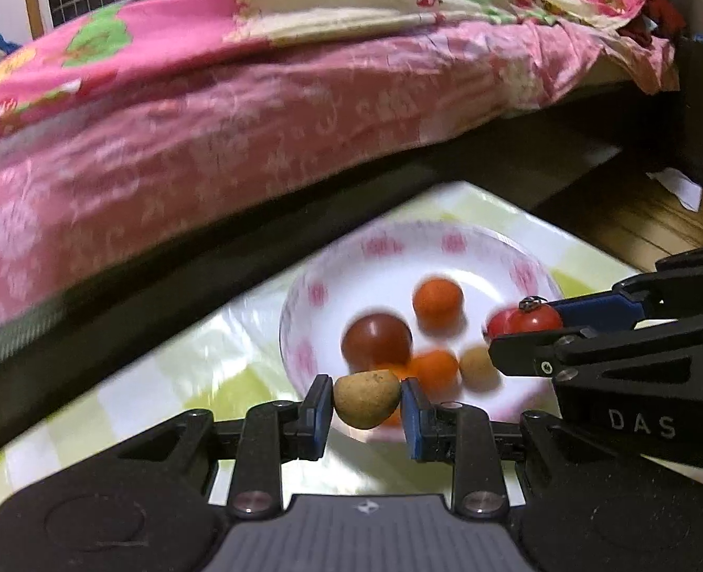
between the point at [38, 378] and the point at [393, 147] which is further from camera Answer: point at [393, 147]
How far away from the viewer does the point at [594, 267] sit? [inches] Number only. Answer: 10.8
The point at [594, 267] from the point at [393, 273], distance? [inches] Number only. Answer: 6.6
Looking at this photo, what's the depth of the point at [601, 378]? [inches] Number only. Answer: 3.5
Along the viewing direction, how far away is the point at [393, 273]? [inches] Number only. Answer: 11.4
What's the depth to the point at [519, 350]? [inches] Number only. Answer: 5.7
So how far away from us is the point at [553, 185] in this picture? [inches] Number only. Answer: 21.6
